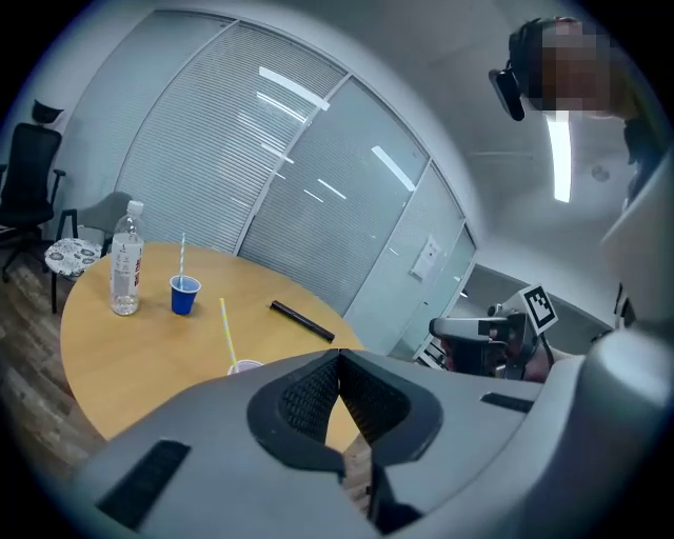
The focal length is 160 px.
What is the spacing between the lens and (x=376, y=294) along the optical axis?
159.7 centimetres

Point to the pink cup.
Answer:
[244,367]

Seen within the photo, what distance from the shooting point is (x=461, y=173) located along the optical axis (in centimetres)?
155.8

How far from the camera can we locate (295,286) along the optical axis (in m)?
0.932

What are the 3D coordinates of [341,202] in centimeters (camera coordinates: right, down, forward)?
(3.7, -51.9, 115.6)

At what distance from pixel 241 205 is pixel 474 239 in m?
3.070

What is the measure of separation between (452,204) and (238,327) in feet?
7.676

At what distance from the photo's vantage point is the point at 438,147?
132.5 centimetres

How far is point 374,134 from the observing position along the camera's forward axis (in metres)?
1.049

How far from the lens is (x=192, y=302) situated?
307 millimetres

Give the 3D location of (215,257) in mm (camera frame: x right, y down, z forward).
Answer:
(-605, -66, 681)

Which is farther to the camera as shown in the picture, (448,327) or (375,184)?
(375,184)

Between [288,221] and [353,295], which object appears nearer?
[288,221]

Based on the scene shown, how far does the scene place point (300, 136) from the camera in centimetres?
88.4

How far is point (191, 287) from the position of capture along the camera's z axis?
0.308 m

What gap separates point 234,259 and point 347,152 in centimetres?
108.0

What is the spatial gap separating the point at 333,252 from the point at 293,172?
0.660 m

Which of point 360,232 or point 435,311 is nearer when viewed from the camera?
point 360,232
